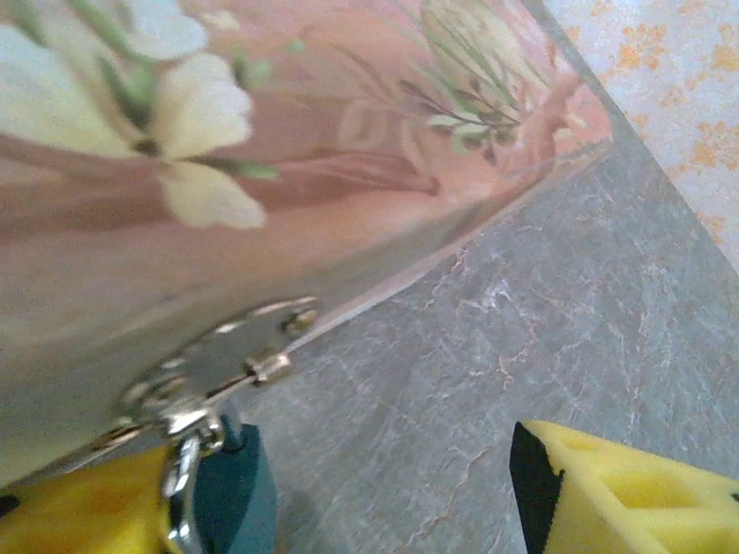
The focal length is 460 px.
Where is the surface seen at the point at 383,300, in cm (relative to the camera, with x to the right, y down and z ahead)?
(0.7, 0.8, 16.4)

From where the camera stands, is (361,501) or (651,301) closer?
(361,501)

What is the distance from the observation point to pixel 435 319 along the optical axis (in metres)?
0.174

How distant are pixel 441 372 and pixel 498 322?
0.147 ft

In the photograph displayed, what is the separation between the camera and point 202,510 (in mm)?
66

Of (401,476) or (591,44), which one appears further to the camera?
(591,44)

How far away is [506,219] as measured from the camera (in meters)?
0.236

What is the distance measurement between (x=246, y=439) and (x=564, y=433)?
5.6 cm

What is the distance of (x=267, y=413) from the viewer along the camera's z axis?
0.122 meters

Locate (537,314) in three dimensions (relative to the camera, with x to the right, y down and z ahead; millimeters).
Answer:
(81, 17, 211)

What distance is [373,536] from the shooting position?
122mm

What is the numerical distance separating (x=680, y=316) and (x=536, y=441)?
28.7cm

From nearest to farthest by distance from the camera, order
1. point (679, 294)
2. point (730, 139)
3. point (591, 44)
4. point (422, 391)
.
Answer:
1. point (422, 391)
2. point (679, 294)
3. point (730, 139)
4. point (591, 44)

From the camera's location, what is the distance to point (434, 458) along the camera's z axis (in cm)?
14.4

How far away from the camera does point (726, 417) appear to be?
0.268 metres

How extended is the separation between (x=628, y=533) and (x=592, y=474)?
0.012 m

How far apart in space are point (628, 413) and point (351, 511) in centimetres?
15.9

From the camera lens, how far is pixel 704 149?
488 mm

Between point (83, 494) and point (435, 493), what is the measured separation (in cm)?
10.3

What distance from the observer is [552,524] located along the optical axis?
0.231 ft

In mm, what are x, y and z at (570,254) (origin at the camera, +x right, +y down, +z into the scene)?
(118, -13, 257)

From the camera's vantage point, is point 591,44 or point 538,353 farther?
point 591,44

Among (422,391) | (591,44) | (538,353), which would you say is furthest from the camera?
(591,44)
